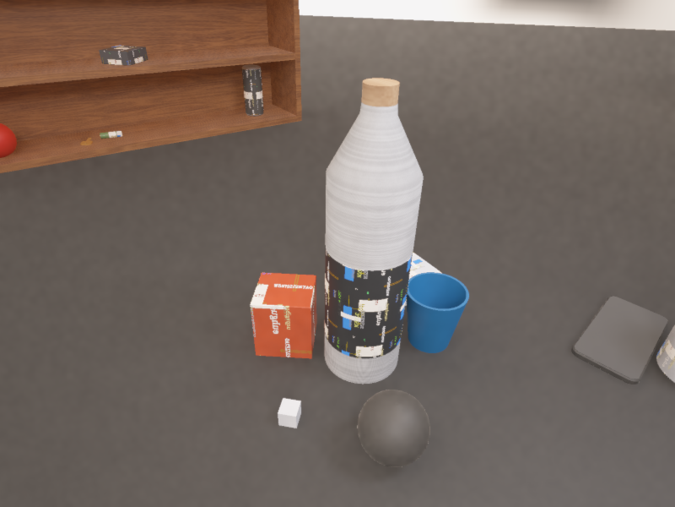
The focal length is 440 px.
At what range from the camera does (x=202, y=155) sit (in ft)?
3.477

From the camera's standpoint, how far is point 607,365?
0.507 m

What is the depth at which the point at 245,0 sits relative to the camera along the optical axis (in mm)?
1213

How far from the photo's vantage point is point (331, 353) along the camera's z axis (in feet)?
1.598

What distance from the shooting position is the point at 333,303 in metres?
0.444

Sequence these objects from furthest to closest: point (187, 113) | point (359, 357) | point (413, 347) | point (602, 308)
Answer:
point (187, 113), point (602, 308), point (413, 347), point (359, 357)

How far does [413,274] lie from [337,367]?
19.3 centimetres

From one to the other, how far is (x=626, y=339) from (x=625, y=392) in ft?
0.282

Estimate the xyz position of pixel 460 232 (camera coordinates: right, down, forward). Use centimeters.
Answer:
(21.8, -3.7, 77.3)

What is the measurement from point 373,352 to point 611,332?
0.324 metres

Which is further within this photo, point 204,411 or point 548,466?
point 204,411

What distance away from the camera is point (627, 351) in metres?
0.527

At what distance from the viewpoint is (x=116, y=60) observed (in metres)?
1.003

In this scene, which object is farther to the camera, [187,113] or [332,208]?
[187,113]

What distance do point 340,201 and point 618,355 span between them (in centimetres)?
40.0

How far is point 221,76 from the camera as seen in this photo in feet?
4.171

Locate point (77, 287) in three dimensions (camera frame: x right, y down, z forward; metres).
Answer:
(-0.370, 0.049, 0.618)
